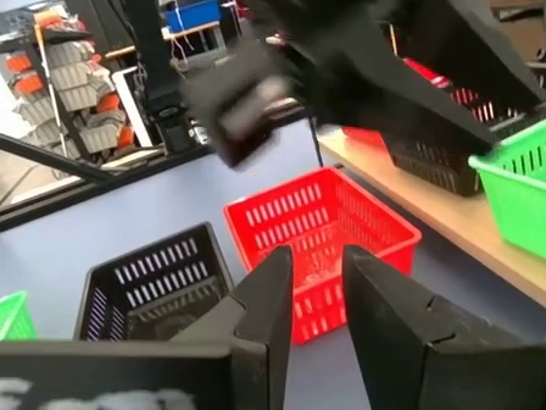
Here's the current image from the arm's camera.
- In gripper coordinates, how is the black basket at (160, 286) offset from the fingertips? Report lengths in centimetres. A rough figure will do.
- Move 11 centimetres to the left, 14 centimetres down and 20 centimetres forward.
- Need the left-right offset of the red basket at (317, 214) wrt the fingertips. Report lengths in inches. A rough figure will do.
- Right: 1 inch.
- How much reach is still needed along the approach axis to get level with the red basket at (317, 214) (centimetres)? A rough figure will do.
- Approx. 25 centimetres.
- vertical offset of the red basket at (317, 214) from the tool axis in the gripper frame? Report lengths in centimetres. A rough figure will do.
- The up/down move of the end effector in its own frame that lines it up with the red basket at (317, 214) is 10 centimetres down.
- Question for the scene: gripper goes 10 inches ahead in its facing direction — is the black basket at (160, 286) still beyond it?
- Nope.
